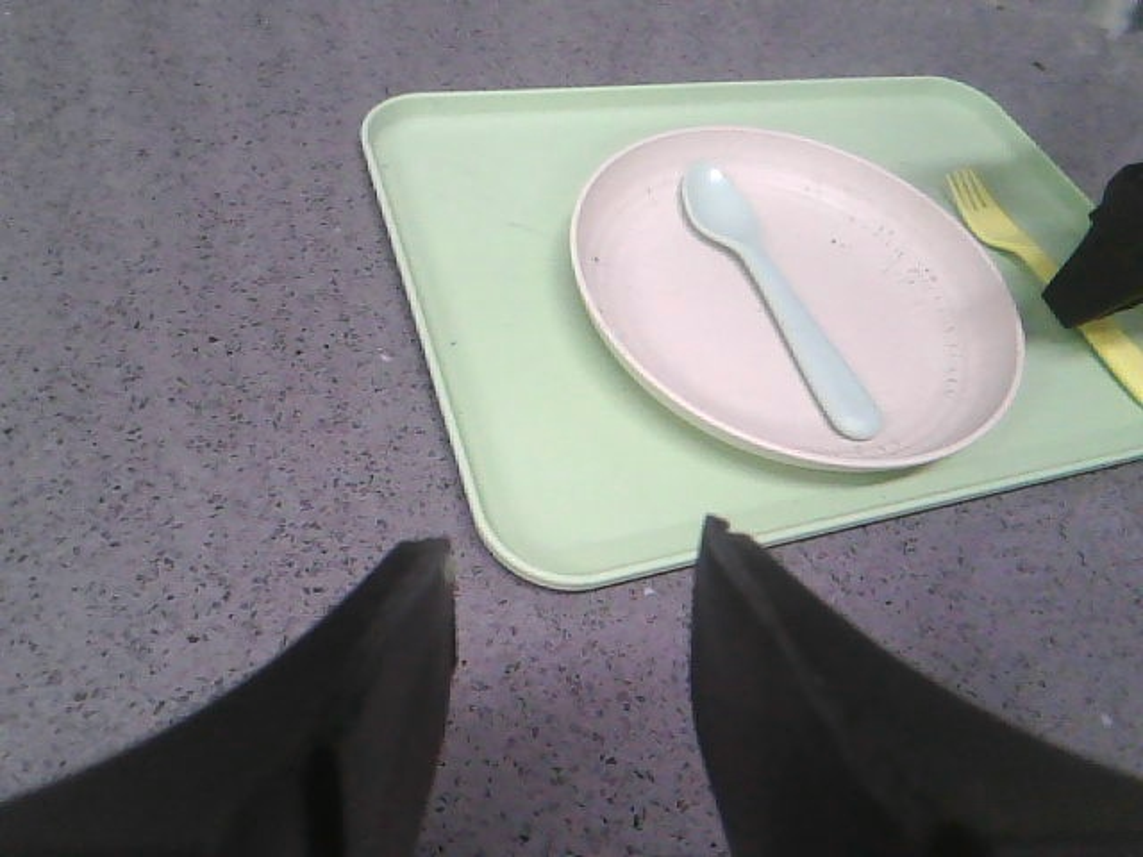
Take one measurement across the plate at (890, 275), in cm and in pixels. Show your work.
True span ≈ 19.2 cm
Edges: (573, 226), (1018, 374)
Apparent span = √((1018 − 573)² + (374 − 226)²) = 469 px
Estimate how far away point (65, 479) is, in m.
0.29
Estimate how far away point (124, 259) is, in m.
0.35
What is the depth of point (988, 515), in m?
0.35
